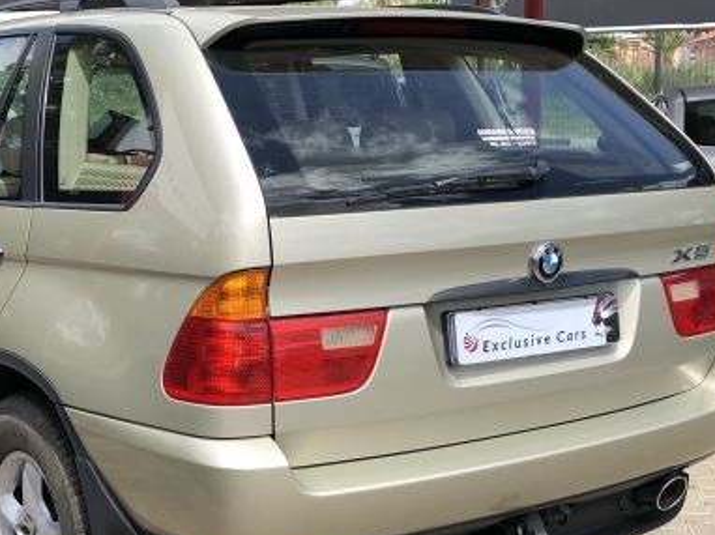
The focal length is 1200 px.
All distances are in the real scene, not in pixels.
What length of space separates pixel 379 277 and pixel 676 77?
22.1m

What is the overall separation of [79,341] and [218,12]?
889 mm

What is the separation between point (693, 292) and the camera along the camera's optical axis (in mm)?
3284

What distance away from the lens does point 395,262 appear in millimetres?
2635

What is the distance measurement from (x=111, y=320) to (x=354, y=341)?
560mm

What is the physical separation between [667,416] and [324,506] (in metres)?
1.08

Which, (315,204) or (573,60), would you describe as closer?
(315,204)

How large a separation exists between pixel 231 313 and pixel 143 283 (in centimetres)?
27

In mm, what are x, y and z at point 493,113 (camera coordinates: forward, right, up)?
(3157, 345, 397)

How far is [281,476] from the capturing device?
2486 mm

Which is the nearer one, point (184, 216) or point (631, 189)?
point (184, 216)

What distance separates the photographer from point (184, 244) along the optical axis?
2548 millimetres

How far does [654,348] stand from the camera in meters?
3.15

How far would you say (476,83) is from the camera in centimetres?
321

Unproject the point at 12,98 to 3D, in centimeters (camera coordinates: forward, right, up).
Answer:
(335, -98, 48)

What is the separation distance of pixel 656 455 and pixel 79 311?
150cm

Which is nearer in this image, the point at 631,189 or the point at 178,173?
the point at 178,173

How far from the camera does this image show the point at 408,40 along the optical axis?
3.13 m

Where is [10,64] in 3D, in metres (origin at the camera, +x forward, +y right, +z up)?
(3.42, -1.01, 0.59)

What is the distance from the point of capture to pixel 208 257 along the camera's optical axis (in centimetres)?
249

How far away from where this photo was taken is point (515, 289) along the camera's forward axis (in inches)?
112
